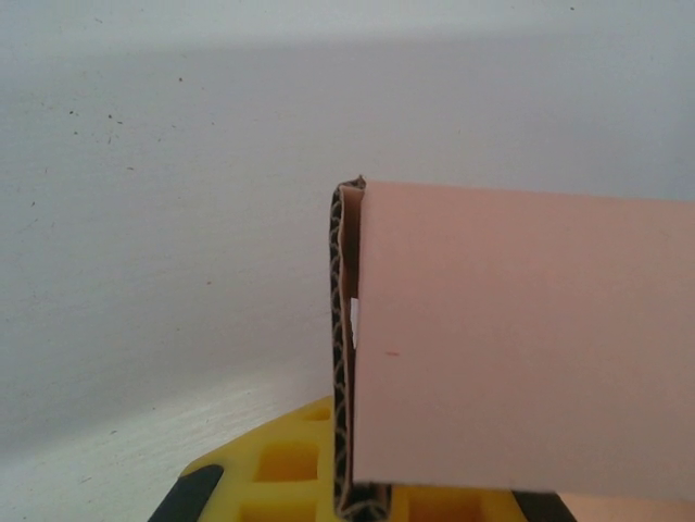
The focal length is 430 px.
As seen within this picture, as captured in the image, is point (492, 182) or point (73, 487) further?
point (492, 182)

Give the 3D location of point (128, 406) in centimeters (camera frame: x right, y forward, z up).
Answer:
(-6.2, 12.1, -4.1)

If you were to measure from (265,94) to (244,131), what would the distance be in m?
0.016

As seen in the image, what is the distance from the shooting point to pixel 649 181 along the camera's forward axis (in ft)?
0.696

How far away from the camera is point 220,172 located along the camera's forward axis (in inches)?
5.39

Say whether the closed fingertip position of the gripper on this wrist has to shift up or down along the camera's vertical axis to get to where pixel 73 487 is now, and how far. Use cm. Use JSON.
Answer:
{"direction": "down", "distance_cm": 2.7}

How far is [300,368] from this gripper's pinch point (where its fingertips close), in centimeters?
4.9

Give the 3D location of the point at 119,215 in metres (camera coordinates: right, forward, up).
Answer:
(-0.066, 0.125, 0.013)

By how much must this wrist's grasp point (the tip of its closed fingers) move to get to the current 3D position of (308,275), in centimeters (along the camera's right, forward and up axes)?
(-1.4, 5.1, 3.0)

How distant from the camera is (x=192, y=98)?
5.35 inches

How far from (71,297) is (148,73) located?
7.2 centimetres

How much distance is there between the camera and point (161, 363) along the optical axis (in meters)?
0.125

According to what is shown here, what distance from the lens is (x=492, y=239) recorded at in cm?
6.2

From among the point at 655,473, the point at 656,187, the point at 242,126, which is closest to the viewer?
the point at 655,473

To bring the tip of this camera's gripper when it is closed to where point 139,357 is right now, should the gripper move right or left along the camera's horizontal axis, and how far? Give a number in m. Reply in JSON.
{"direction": "left", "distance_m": 0.062}

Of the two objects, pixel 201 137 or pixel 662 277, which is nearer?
pixel 662 277

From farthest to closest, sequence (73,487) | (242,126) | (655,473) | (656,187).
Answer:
(656,187) → (242,126) → (73,487) → (655,473)

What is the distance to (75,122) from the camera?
0.123 metres

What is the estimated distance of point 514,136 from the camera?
18.3 cm

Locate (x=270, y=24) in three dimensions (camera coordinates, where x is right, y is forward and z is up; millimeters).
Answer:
(-26, 148, 83)

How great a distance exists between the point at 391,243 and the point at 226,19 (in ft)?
0.401

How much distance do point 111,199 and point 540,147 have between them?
0.171 m

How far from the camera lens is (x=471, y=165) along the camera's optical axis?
0.173m

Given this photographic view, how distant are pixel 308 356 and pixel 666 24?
10.25 inches

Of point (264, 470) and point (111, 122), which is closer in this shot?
point (264, 470)

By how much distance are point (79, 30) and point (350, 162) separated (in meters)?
0.092

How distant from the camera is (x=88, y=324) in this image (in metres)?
0.119
